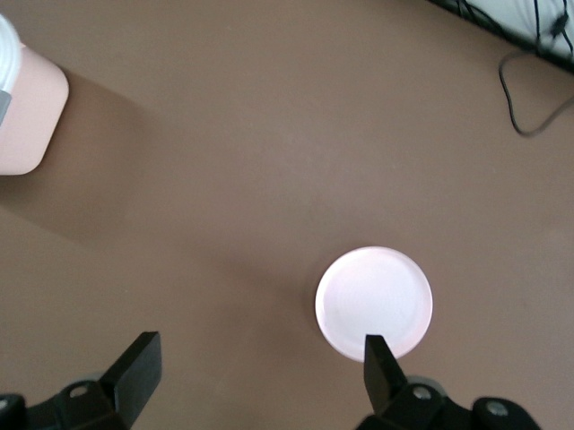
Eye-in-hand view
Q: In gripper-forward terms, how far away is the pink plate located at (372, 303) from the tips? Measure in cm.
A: 38.4
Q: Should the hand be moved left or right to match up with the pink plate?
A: right
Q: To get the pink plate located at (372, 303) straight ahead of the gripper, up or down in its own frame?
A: down
